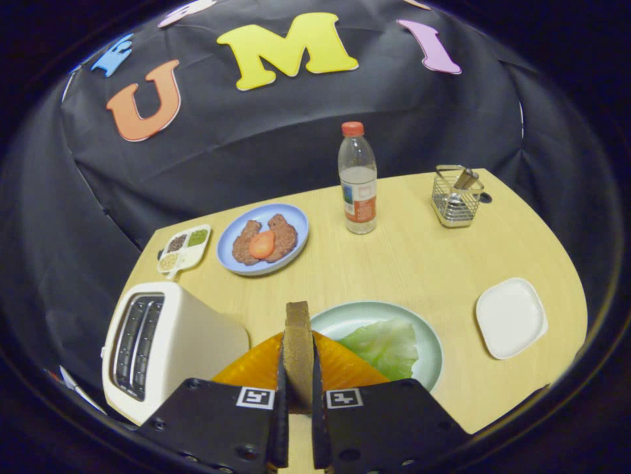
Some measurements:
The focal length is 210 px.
**Question:** Need depth of the bread slice at [298, 351] from the camera.
[a] 4 in
[b] 2 in
**Answer:** a

**Question:** Camera-to-leafy greens at [383, 345] range?
[a] 9 in
[b] 6 in
[c] 4 in
[d] 13 in
**Answer:** a

**Question:** Depth estimate for the pale plate at [432, 359], please.
[a] 5 in
[b] 16 in
[c] 11 in
[d] 8 in
**Answer:** d

**Question:** How far off is the spot at [233, 140] from whoever took this picture?
[a] 22 in
[b] 57 in
[c] 35 in
**Answer:** a

**Question:** Please compute the straight-line distance between the leafy greens at [383, 345] and the toaster at [167, 345].
[a] 25 in
[b] 6 in
[c] 9 in
[d] 15 in
**Answer:** c

**Question:** Does the camera see the spot at [428, 287] at a greater distance than the toaster at [167, 345]?
[a] No
[b] Yes
**Answer:** b

**Question:** What depth does the camera see the spot at [164, 361] at? A rough figure will do.
**Answer:** 4 in

